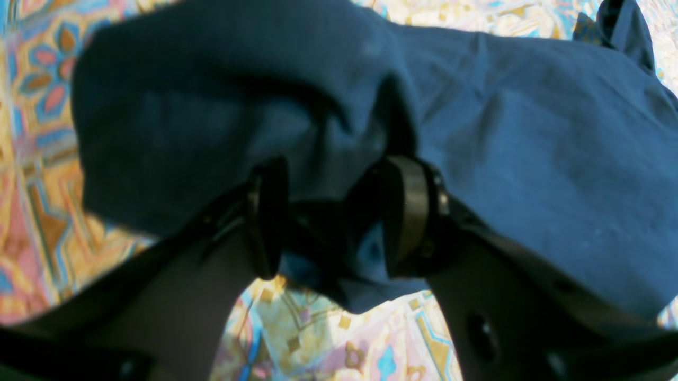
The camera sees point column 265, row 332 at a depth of 17.2 cm.
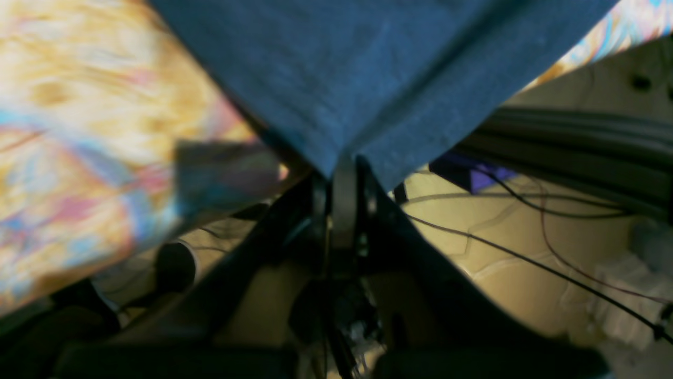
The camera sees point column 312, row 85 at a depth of 11.4 cm.
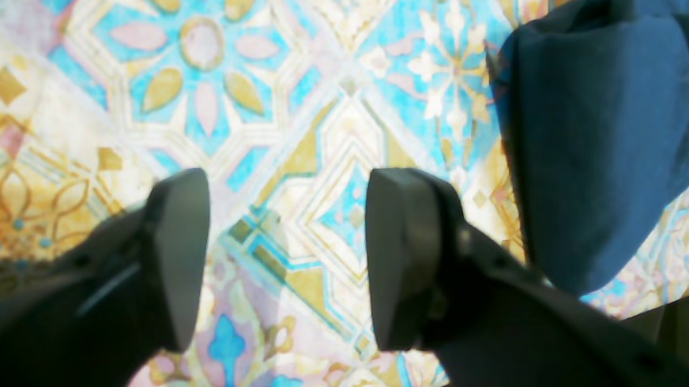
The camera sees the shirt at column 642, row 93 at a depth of 22.1 cm.
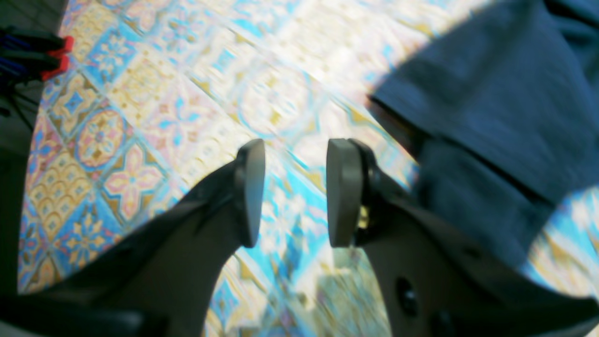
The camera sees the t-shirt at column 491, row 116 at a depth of 18.2 cm.
